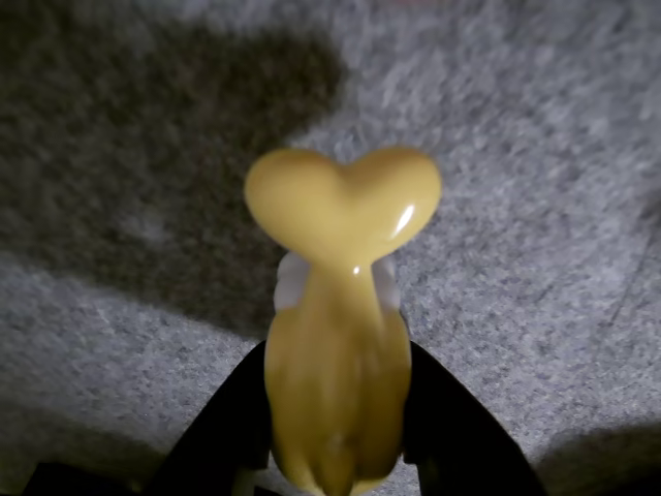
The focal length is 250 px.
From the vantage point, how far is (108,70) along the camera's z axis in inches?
3.40

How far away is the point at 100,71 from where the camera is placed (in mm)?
86

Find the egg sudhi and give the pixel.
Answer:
[339, 341]
